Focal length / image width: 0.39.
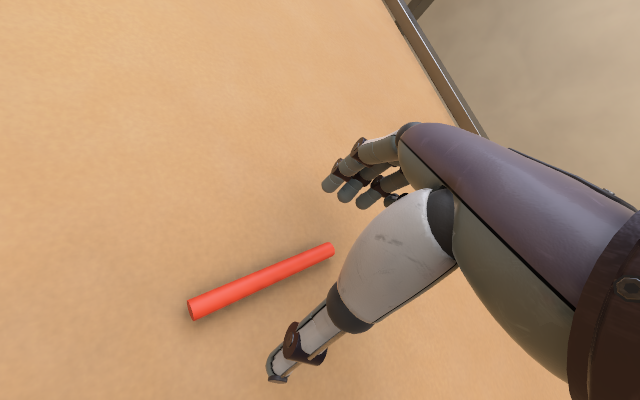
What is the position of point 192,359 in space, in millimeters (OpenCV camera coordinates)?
(-91, 114, 188)

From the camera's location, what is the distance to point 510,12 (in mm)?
1477

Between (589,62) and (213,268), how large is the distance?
1.902 m

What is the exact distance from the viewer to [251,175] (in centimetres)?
27.6

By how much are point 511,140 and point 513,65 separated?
42.2 centimetres

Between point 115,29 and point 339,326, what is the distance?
1.132 ft

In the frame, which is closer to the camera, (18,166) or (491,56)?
(18,166)

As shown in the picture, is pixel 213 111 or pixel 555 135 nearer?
pixel 213 111

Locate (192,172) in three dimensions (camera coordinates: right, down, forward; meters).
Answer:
(-0.118, -0.026, 0.244)

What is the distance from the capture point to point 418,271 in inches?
3.20

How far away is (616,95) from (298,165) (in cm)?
174.7

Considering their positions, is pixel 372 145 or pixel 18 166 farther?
pixel 18 166

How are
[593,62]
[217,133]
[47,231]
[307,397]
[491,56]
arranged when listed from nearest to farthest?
[47,231] → [307,397] → [217,133] → [593,62] → [491,56]

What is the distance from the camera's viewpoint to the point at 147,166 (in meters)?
0.226

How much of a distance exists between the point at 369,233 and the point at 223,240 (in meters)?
0.177

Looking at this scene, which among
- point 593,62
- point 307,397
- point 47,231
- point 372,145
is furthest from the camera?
point 593,62

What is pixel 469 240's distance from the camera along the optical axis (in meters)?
0.067

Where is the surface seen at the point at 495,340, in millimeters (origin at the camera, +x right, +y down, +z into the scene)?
(250, 200, 374)

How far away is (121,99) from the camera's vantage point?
23.8cm

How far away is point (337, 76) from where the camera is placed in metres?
0.442

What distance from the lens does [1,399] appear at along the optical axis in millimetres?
140

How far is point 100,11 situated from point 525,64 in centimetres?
190.6

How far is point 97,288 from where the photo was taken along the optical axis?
0.582ft
